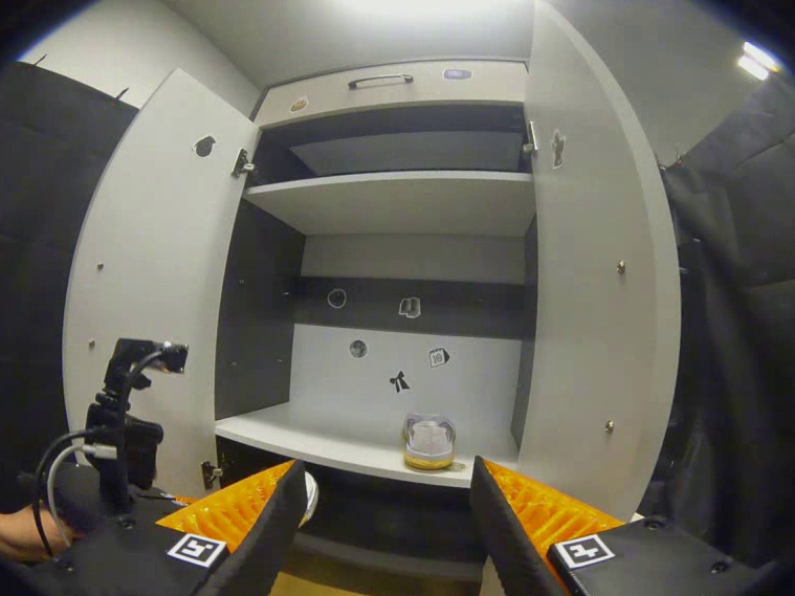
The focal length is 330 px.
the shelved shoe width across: 67 millimetres.
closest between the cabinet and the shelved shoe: The shelved shoe.
